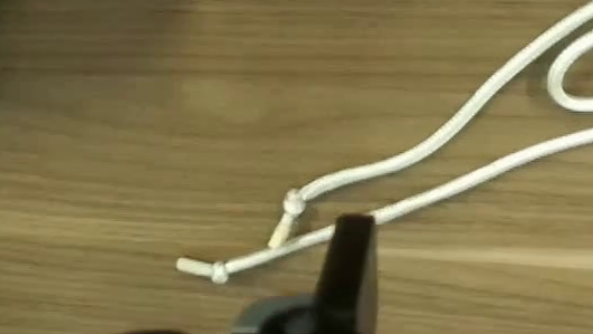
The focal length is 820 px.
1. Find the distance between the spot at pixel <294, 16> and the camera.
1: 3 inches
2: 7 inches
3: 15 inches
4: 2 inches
3: 15 inches
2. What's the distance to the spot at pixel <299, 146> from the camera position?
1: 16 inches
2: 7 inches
1: 16 inches
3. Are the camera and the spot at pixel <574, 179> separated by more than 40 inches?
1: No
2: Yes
1: No
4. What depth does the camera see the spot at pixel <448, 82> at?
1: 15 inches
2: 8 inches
1: 15 inches
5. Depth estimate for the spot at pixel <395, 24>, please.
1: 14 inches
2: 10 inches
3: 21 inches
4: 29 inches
1: 14 inches
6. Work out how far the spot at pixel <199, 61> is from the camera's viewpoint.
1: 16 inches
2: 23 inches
1: 16 inches
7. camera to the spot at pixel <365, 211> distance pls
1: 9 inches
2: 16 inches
2: 16 inches
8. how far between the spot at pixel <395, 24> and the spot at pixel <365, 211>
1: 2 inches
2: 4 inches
2: 4 inches
